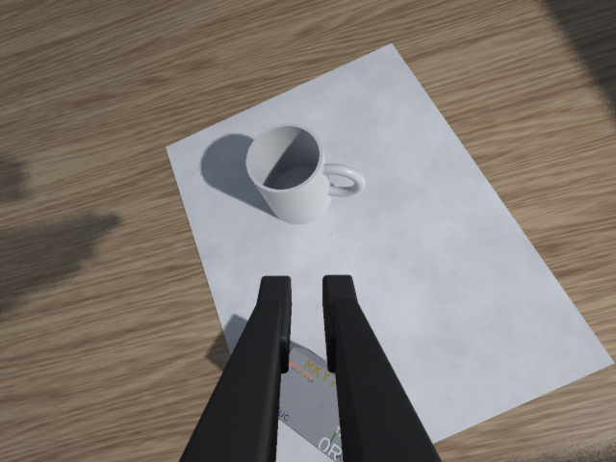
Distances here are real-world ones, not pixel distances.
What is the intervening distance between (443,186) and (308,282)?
17.0 centimetres

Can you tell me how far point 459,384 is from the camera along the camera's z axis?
314 mm

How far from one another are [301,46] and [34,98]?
0.385 meters

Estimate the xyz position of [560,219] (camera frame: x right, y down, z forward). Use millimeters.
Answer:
(240, -11, 346)

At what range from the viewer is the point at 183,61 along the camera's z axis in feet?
1.613

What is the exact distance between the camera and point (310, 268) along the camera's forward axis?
1.209ft

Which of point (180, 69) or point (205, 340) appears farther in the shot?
point (180, 69)

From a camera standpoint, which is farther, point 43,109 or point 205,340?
point 43,109

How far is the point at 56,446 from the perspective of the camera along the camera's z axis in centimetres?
35.3

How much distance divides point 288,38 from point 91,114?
0.280 m

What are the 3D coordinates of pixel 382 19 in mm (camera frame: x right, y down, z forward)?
(94, -267, 460)

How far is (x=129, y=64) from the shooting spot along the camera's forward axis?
50.6 centimetres

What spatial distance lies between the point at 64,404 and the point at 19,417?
5.0 cm

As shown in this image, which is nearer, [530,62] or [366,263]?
[366,263]

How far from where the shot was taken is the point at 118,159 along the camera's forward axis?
455mm

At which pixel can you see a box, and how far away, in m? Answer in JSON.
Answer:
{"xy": [311, 401], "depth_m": 0.259}

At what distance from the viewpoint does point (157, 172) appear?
439mm

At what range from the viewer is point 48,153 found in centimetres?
47.7

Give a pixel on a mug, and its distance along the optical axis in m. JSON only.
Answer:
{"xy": [291, 166], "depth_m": 0.401}
